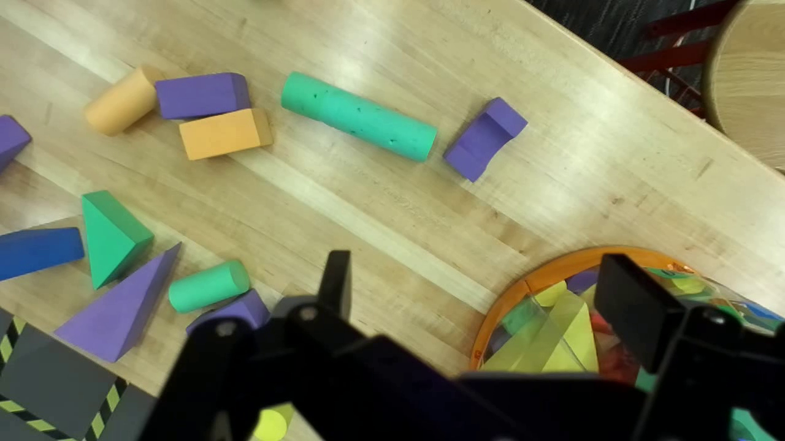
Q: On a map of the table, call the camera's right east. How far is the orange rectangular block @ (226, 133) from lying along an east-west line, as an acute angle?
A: 11°
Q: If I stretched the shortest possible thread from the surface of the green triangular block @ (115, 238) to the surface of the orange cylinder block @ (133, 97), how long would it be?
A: 6.2 cm
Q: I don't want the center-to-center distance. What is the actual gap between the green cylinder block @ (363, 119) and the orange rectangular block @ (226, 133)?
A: 2.2 cm
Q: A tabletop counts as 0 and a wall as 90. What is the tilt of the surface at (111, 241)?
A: 3°
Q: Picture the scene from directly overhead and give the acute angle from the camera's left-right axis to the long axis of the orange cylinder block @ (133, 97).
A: 34°
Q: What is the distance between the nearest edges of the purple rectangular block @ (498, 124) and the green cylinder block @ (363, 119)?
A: 1.6 cm
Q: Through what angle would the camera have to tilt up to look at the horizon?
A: 79°
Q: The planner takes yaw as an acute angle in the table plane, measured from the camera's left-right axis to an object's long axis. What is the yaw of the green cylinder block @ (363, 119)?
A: 22°
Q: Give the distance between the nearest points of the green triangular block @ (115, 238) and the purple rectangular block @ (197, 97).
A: 11.2 cm
